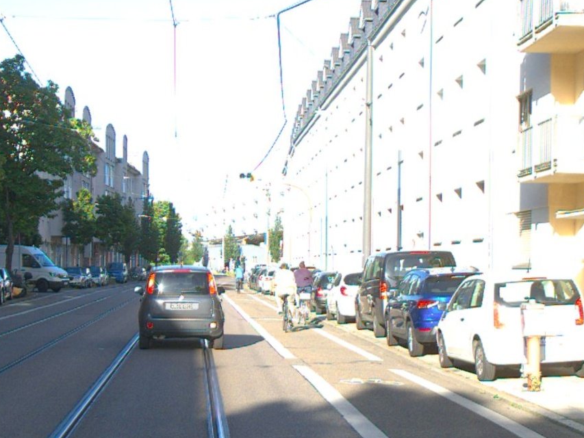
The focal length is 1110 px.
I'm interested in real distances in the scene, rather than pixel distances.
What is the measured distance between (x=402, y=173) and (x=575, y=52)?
1693 cm

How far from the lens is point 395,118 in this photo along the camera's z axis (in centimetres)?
4345

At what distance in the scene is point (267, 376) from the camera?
15.4 m

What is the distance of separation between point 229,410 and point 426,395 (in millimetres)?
2987

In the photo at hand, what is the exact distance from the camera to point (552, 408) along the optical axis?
12536 mm

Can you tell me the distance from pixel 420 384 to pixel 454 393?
42.9 inches

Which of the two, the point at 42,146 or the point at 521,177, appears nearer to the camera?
the point at 521,177

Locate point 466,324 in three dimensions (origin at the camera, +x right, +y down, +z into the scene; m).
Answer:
(2.60, 1.51, 16.76)

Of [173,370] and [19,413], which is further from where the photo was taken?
[173,370]

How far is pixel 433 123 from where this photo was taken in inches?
1443

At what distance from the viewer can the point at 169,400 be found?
1240 centimetres

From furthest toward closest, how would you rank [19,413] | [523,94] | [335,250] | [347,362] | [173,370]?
[335,250], [523,94], [347,362], [173,370], [19,413]

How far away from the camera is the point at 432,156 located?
3668 centimetres

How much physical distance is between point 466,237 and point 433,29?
8006mm

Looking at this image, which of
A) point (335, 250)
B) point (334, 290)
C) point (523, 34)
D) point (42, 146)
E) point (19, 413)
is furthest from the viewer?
point (335, 250)

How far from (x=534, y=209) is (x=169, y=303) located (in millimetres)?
10377

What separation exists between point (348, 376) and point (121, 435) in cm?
635

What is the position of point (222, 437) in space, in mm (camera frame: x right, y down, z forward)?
(-631, 1897, 9968)

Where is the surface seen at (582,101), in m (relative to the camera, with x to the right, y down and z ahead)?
(6.32, -2.43, 24.83)

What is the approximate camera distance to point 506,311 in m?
15.8

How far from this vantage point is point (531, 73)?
2667 cm

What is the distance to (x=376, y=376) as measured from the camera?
1579cm

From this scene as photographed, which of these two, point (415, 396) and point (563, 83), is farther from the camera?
point (563, 83)
